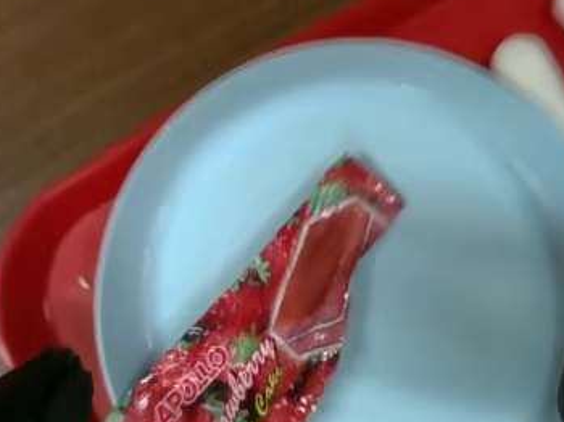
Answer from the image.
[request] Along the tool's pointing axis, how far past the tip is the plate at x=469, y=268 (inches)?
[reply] 3.8 in
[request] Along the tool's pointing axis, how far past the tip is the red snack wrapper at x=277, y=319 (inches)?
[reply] 2.9 in
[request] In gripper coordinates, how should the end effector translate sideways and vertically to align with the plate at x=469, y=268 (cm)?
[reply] 5.7 cm to the right, 4.3 cm down
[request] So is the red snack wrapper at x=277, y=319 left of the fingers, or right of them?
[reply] left
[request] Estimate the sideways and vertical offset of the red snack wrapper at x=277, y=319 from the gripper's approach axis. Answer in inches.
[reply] 0.6 in to the left, 2.0 in down
